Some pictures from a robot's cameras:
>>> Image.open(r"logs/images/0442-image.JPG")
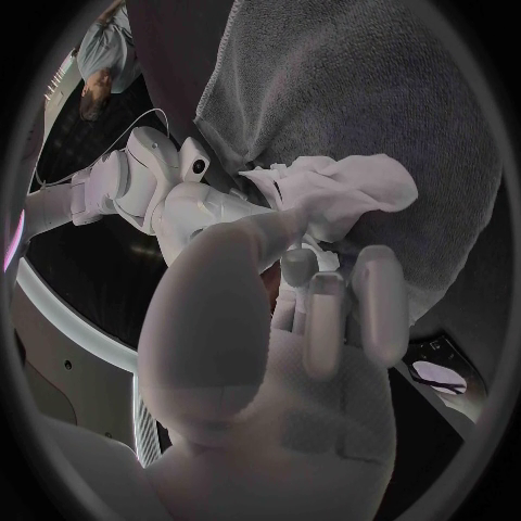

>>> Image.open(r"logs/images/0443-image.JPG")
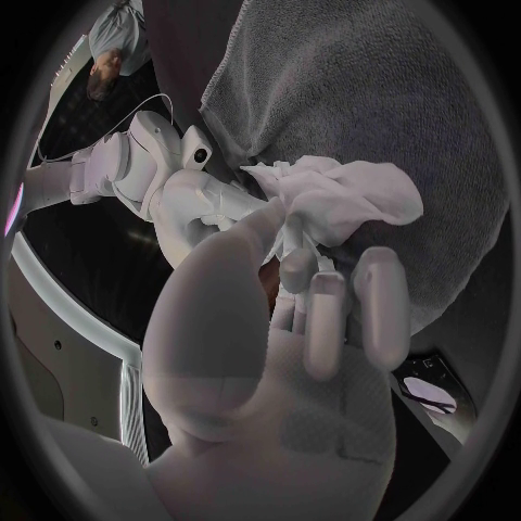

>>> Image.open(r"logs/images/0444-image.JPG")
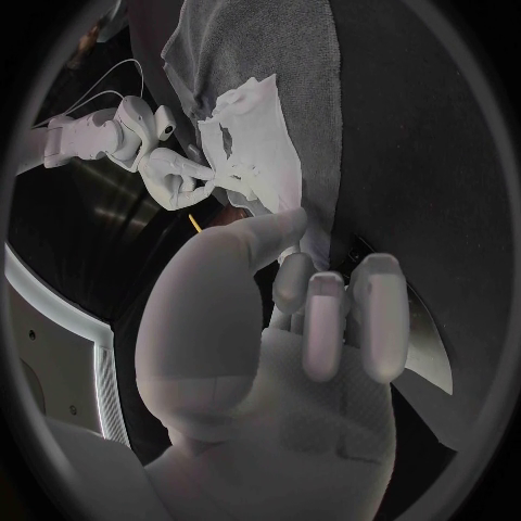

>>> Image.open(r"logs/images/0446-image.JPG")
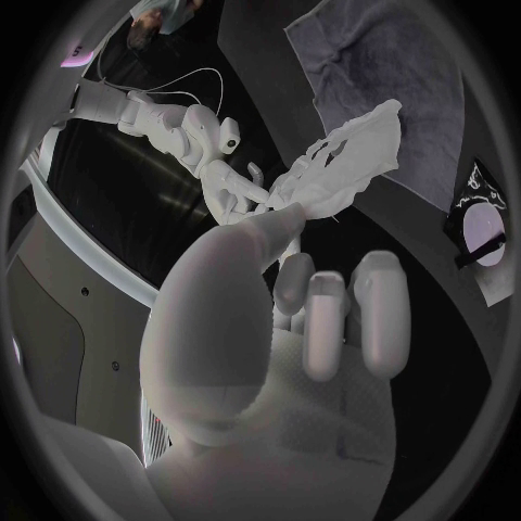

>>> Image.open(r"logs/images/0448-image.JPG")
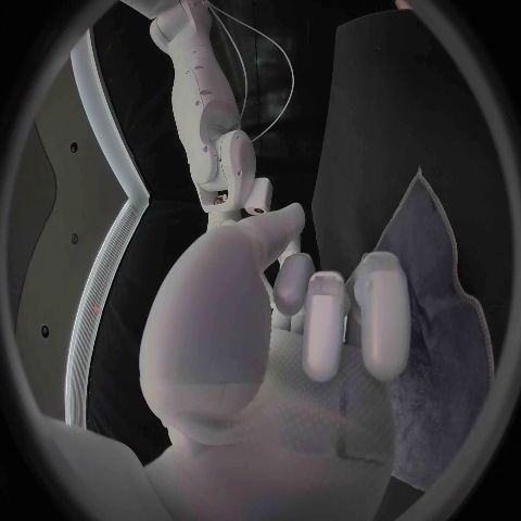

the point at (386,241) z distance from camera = 0.175m
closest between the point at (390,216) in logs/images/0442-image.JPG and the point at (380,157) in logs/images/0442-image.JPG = The point at (380,157) in logs/images/0442-image.JPG
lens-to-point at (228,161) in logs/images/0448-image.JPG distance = 0.153m
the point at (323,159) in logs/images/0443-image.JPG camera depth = 0.083m
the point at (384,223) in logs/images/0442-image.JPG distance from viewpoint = 0.078m
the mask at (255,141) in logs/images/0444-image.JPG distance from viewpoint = 0.142m
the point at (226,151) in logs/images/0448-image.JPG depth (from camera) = 0.150m
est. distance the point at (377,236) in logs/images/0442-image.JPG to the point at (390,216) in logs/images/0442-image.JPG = 0.022m
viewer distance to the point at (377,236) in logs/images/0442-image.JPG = 0.090m
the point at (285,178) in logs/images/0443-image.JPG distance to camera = 0.136m
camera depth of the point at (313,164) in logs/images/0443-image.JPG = 0.094m
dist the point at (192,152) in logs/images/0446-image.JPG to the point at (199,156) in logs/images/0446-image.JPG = 0.015m
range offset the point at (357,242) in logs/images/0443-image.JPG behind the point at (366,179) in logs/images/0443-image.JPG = 0.053m
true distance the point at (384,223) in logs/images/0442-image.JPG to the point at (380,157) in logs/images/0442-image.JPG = 0.042m
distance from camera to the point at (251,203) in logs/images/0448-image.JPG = 0.201m
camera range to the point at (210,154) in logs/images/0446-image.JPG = 0.255m
